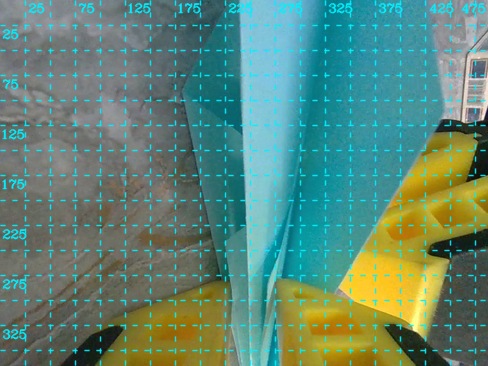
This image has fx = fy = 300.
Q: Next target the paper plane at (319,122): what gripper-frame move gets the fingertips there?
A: Right: 17 mm, then up: 53 mm, then forward: 6 mm
